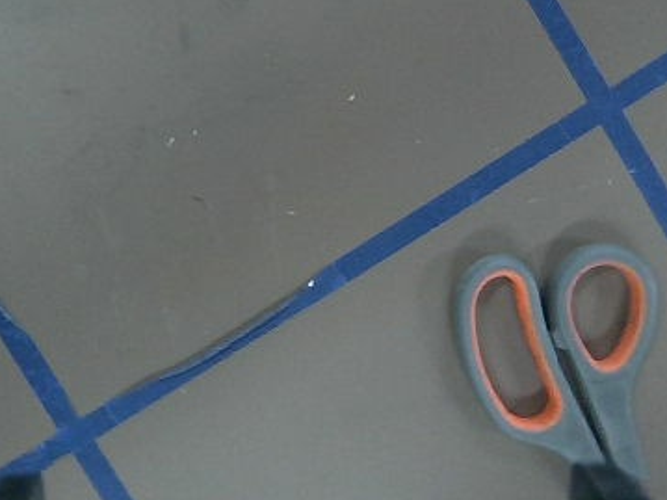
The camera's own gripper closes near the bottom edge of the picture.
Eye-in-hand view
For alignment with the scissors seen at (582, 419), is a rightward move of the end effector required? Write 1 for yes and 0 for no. 1
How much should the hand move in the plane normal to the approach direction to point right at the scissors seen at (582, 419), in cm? right by 11.8 centimetres, then down by 5.2 centimetres
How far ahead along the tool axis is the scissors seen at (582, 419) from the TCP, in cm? approx. 16.5 centimetres
